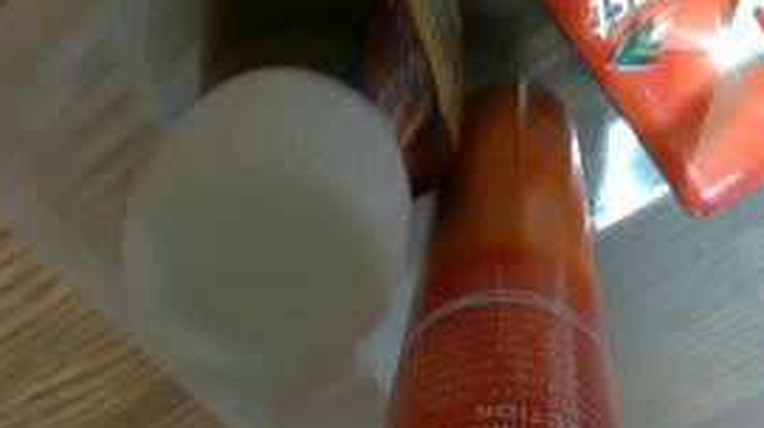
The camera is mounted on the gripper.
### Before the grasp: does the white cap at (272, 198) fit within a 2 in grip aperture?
yes

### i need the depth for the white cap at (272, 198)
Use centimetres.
9.5 cm

